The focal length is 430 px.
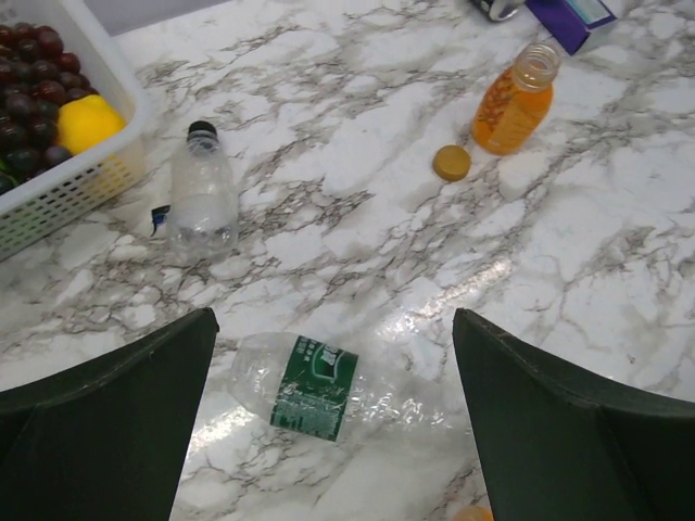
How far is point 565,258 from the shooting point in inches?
17.29

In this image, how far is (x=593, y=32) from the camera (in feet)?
1.649

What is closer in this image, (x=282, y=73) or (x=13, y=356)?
(x=13, y=356)

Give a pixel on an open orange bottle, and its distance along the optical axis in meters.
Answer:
[510, 103], 0.413 meters

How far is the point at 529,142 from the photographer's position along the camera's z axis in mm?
487

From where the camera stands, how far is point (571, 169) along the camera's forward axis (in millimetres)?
477

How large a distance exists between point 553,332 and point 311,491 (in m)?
0.268

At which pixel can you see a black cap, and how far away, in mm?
(202, 134), 430 mm

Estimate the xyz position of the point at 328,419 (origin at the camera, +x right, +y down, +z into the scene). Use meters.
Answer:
(-0.017, 0.118, 0.326)

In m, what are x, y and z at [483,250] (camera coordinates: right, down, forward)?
(0.137, -0.016, 0.437)

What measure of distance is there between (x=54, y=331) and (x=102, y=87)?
0.234m

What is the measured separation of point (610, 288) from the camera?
431 mm

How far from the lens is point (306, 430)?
1.081 ft

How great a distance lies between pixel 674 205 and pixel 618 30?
260mm

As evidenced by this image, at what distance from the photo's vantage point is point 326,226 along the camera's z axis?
436 mm

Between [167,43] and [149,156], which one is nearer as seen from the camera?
[149,156]

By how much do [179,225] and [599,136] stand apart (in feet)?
1.555

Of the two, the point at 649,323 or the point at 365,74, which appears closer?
the point at 649,323

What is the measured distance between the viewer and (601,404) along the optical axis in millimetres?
68
